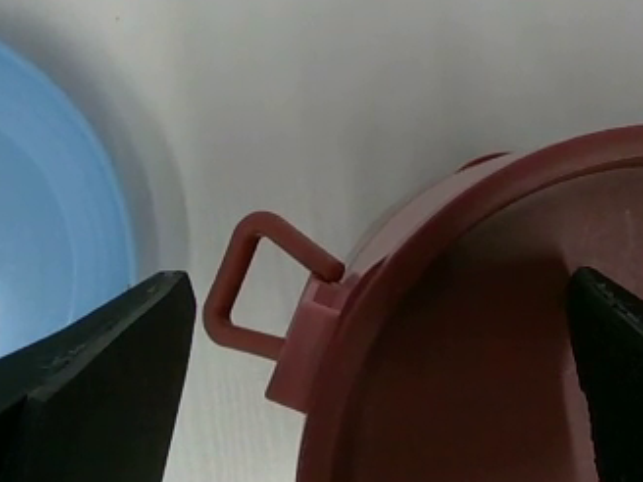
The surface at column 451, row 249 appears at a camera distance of 15 cm.
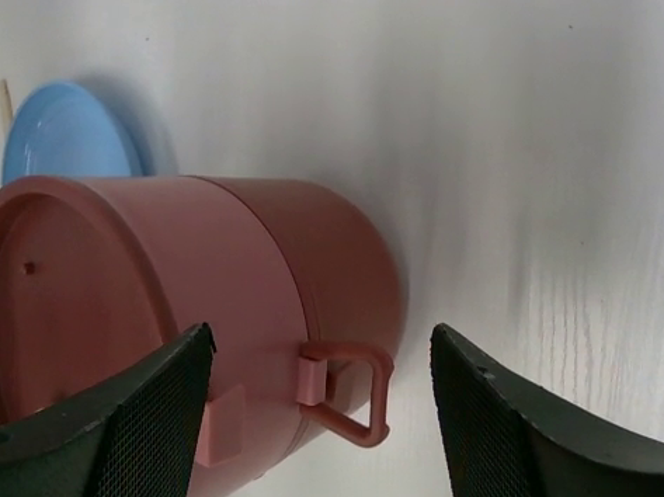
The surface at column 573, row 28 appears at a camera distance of 24 cm.
